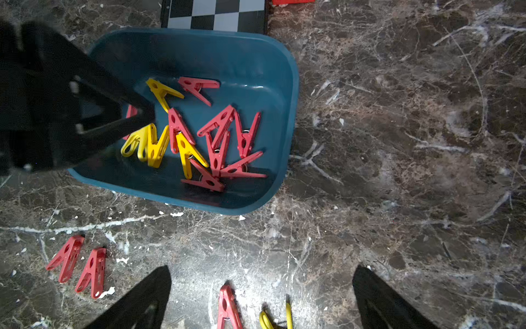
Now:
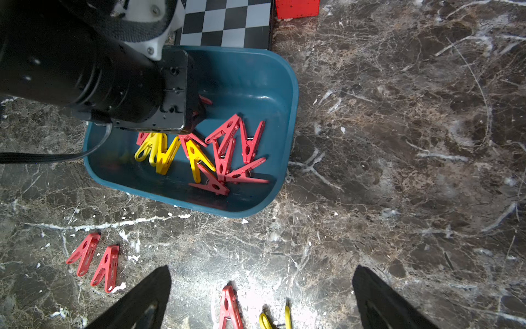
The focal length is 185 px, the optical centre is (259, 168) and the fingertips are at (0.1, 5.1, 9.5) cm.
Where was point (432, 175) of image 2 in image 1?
[430, 166]
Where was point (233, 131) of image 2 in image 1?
[227, 123]
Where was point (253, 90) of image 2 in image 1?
[247, 80]
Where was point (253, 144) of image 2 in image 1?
[249, 136]
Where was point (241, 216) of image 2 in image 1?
[239, 213]
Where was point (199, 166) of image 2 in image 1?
[191, 161]
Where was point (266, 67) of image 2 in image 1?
[262, 54]
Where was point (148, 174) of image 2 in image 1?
[136, 171]
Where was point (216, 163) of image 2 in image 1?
[210, 157]
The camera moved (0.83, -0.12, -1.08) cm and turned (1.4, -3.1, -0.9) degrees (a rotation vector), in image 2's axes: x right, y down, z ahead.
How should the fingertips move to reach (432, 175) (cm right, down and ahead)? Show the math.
Match in image 1: (430, 166)
Lens distortion: small
Without the rotation = (430, 166) rotated by (-1.4, 3.1, 0.9) degrees = (450, 173)
Shift in x = 450 - 432 = 18 px
Pixels from centre = 450 - 259 = 191 px
Depth = (focal length · move right - pixels from centre · move ahead) / shift = (185 · 0.83 - 191 · (-1.08)) / 18 = (153.55 - (-206.28)) / 18 = 359.83 / 18 = 20.0 cm
Right of the camera ≈ 18.7 cm
Down from the camera ≈ 0.6 cm
Offset = (right, down, depth) - fingertips = (18.7, 0.6, 20.0) - (0.1, 5.1, 9.5) = (18.6, -4.5, 10.5) cm
Between the fingers? no
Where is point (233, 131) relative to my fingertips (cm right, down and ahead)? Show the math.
Match in image 1: (227, 123)
Lens distortion: small
Without the rotation = (227, 123) rotated by (-1.4, 3.1, 0.9) degrees = (238, 128)
Shift in x = 238 - 233 = 5 px, too small to triangulate
Depth by eye ≈ 24.8 cm
Right of the camera ≈ -3.5 cm
Down from the camera ≈ -4.7 cm
Offset = (right, down, depth) - fingertips = (-3.5, -4.7, 24.8) - (0.1, 5.1, 9.5) = (-3.6, -9.8, 15.3) cm
Between the fingers? no
